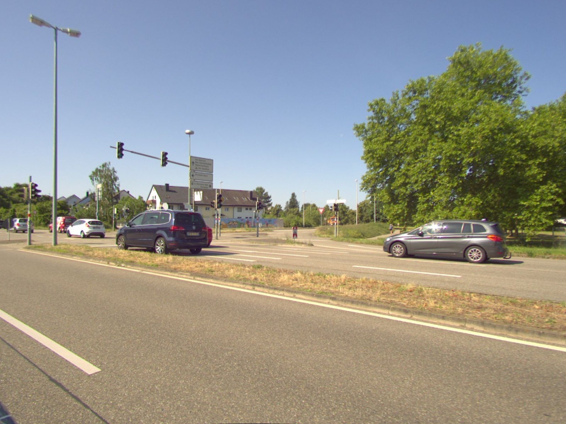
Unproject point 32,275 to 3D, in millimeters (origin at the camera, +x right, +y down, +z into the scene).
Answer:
(-6470, 1604, 8656)

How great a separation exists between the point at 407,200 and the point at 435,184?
2.76 m

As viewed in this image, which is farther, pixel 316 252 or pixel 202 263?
pixel 316 252

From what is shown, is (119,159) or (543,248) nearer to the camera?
(543,248)

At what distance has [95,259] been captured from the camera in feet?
36.8

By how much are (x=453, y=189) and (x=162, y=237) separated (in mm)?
21922

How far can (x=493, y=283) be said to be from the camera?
8.14 metres

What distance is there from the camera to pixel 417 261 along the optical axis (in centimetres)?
1342

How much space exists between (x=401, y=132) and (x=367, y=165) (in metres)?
5.59

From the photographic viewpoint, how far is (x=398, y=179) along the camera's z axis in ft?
98.4

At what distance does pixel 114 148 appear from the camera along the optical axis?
2429 centimetres

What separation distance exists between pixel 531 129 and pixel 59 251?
31200mm

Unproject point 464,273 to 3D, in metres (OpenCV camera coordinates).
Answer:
(4.95, 1.64, 10.12)

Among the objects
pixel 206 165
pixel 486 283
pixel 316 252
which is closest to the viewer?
pixel 486 283

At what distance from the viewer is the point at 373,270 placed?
33.3ft

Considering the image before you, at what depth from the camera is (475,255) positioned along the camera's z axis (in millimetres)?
13522

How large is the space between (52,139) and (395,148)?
2693 cm

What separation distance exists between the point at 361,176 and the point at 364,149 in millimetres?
3749

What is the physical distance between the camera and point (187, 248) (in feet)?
42.3

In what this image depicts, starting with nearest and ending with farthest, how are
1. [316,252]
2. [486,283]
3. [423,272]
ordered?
[486,283] → [423,272] → [316,252]

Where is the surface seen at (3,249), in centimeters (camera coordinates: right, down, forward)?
(-1318, 175, 1566)

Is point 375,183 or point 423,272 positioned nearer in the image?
point 423,272

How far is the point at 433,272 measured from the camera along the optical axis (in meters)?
10.1
